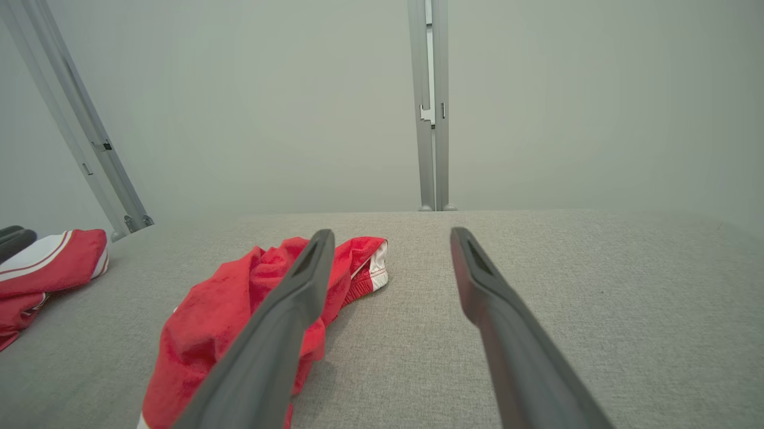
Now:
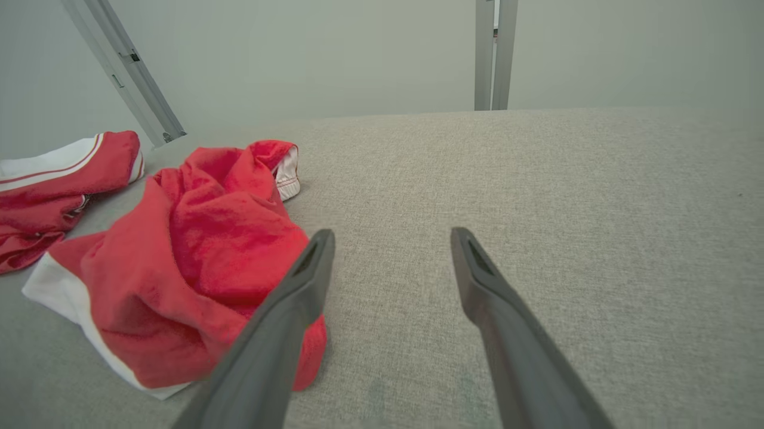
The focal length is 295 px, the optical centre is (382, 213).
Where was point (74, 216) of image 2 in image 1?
[31, 314]
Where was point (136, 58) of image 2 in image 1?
[108, 147]
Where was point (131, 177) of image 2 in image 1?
[94, 274]
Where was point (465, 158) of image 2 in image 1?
[402, 258]
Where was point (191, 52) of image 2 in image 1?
[164, 145]
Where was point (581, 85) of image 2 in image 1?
[506, 181]
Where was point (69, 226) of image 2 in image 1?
[24, 325]
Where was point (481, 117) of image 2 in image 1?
[418, 218]
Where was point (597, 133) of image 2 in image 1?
[505, 235]
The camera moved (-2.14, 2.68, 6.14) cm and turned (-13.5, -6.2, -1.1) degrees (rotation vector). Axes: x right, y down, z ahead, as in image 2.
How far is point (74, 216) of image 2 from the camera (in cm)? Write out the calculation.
Same point in image 1: (31, 314)
Lens distortion: too large to triangulate
Estimated depth ~ 35.8 cm
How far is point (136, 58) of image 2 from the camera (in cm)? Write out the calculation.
Same point in image 1: (108, 147)
Lens distortion: too large to triangulate
Estimated depth ~ 84.4 cm
